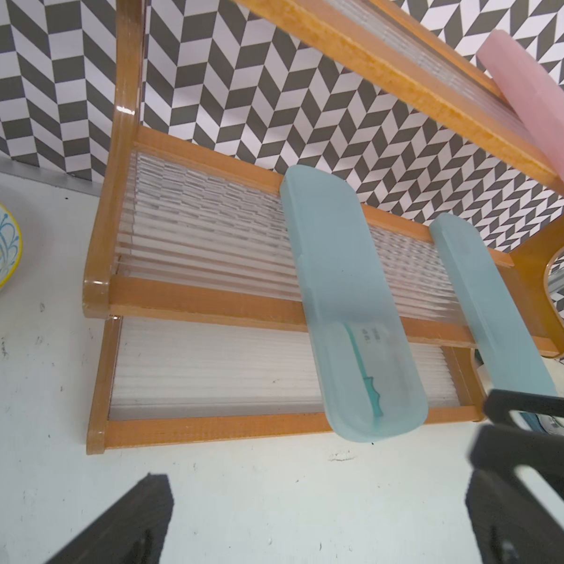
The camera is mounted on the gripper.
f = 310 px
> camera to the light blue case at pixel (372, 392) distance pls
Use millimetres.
198
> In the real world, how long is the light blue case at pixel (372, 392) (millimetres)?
211
